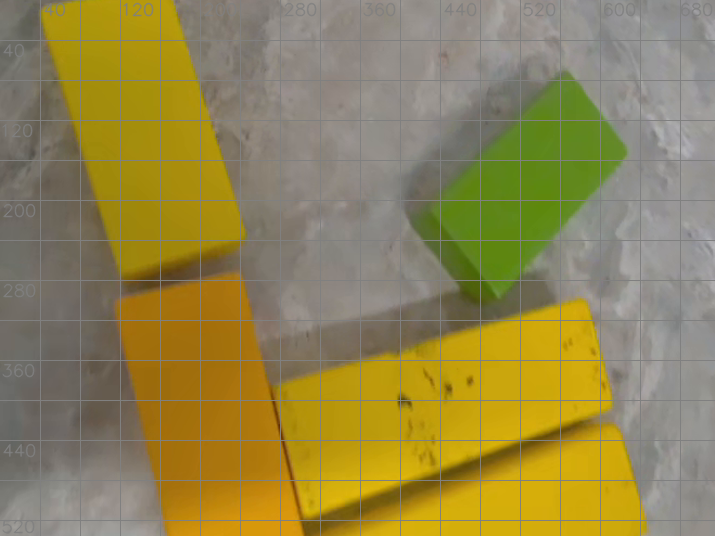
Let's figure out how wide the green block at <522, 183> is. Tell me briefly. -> 3.1 centimeters or so.
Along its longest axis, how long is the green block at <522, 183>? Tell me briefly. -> About 6.5 centimeters, I think.
